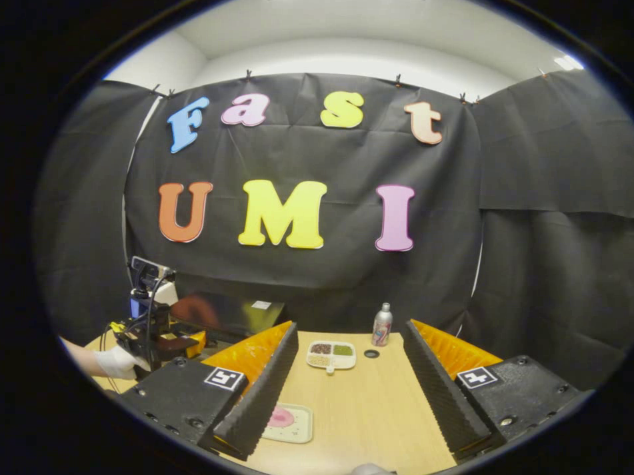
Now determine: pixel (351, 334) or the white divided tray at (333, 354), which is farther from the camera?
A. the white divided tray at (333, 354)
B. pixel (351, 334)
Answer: B. pixel (351, 334)
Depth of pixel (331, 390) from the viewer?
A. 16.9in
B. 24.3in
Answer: A. 16.9in
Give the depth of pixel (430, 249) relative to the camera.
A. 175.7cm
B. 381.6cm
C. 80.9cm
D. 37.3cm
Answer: C. 80.9cm
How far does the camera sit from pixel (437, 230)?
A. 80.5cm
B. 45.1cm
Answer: A. 80.5cm
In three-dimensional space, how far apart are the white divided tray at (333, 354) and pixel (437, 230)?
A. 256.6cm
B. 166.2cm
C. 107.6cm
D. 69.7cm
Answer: D. 69.7cm
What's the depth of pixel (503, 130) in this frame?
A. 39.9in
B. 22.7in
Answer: B. 22.7in
